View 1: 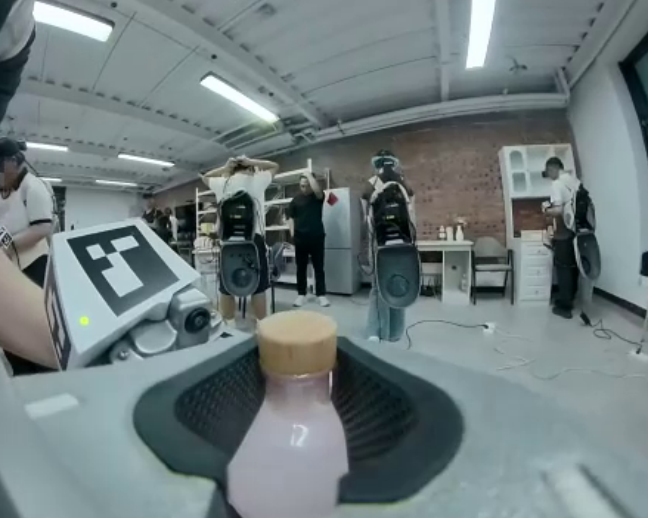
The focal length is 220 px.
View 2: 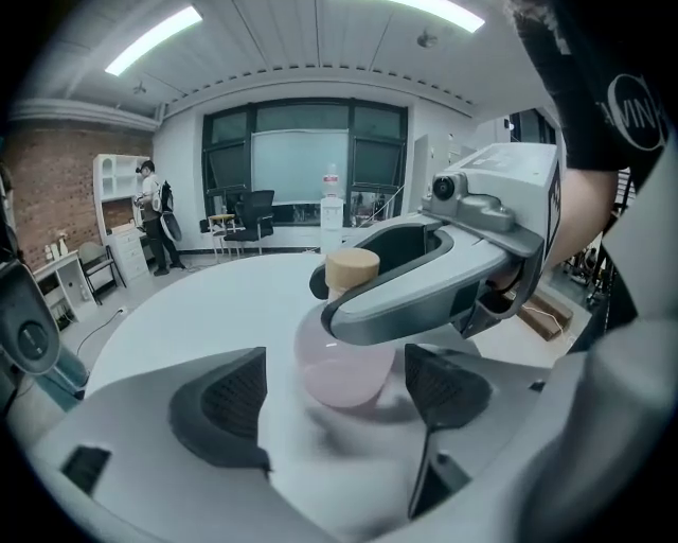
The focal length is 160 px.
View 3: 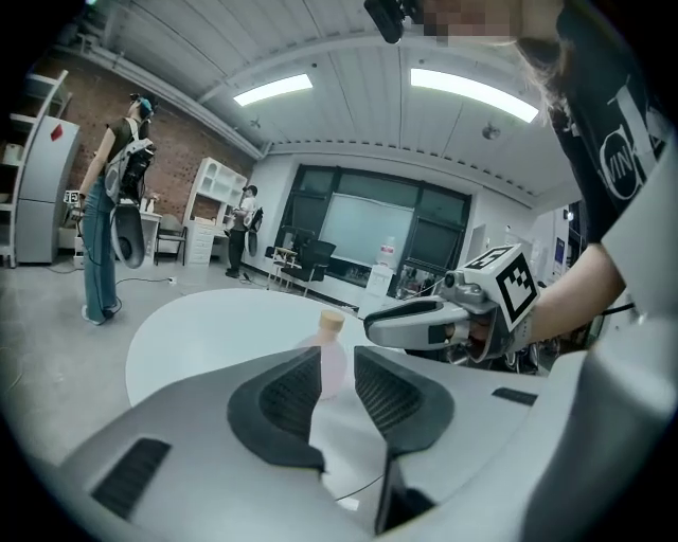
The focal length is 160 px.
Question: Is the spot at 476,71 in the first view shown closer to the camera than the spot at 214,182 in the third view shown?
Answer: Yes

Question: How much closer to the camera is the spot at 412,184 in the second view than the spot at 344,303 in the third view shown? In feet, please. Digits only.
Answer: 2.0

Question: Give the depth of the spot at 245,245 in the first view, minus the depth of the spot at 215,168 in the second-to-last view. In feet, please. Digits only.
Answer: -1.3

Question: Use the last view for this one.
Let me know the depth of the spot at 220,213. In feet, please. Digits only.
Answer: 9.0

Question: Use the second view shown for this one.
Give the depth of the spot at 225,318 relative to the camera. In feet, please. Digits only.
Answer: 0.7

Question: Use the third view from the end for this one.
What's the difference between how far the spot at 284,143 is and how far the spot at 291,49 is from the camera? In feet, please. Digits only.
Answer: 6.6

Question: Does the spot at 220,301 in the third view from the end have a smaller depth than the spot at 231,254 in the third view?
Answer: Yes

